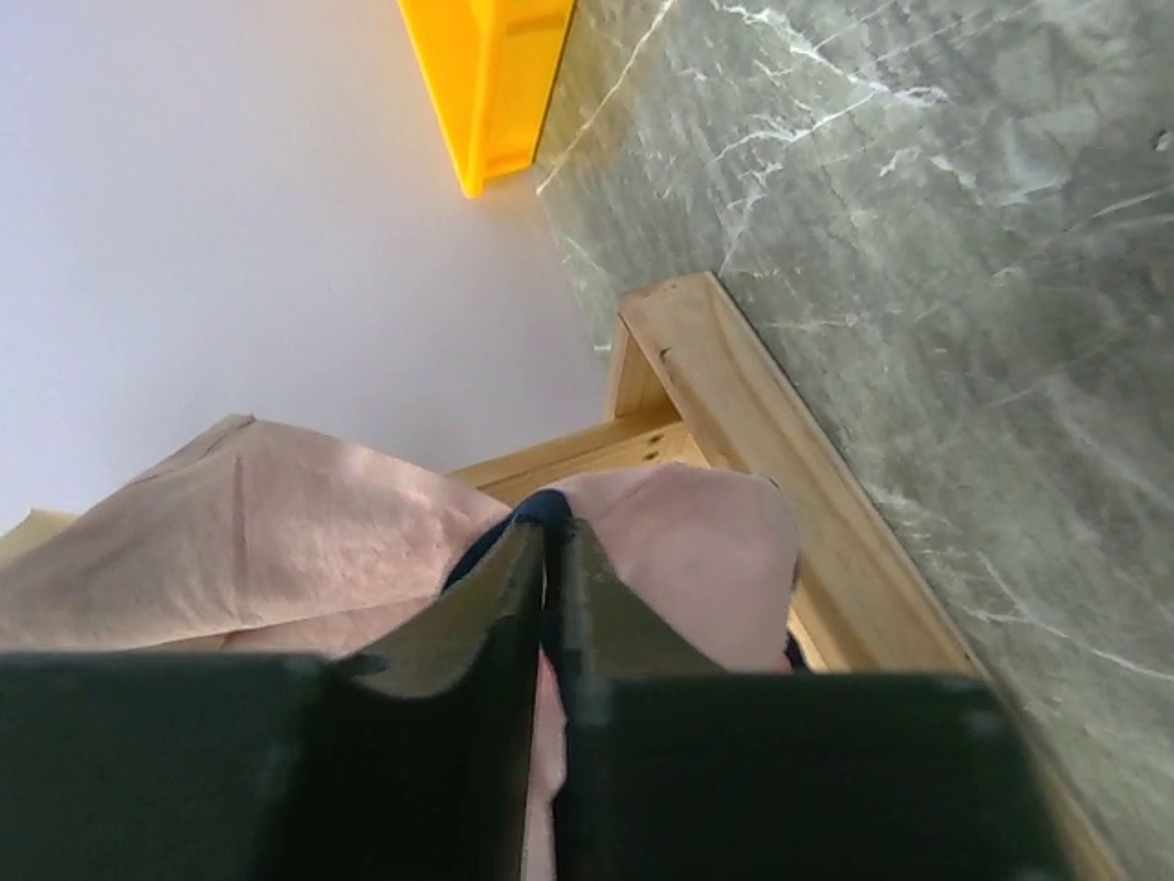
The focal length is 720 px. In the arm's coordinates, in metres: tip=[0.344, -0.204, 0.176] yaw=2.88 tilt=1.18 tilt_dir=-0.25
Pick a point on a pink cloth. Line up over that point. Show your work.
Pink cloth: at (276, 536)
Spot straight below the gripper: (636, 503)
Offset right in the picture ≈ -0.080 m
Offset up in the picture ≈ -0.079 m
Picture right, in the arm's axes = (cos(yaw), sin(yaw)) = (cos(2.88), sin(2.88)) = (-0.966, 0.259)
Picture up, in the arm's axes = (-sin(yaw), cos(yaw)) = (-0.259, -0.966)
Move = offset right × picture right + offset up × picture up = -0.080 × (-0.966, 0.259) + (-0.079) × (-0.259, -0.966) = (0.098, 0.056) m
New position = tip + move = (0.344, -0.204) + (0.098, 0.056) = (0.442, -0.148) m
Distance to move = √(0.098² + 0.056²) = 0.113 m
Already lined up (within 0.02 m)? 0.113 ≥ 0.02, so no
